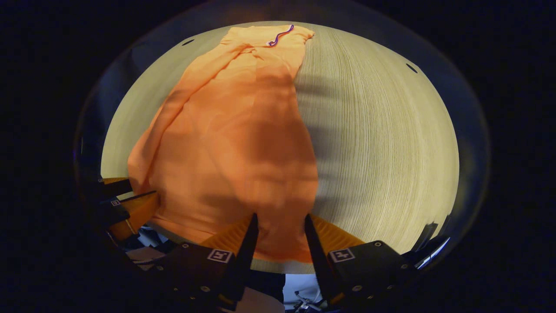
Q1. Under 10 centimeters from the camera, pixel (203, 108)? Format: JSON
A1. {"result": false}

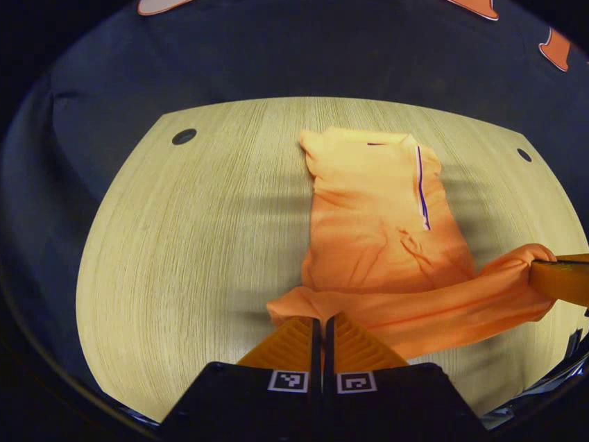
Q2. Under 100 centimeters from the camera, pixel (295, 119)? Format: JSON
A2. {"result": true}

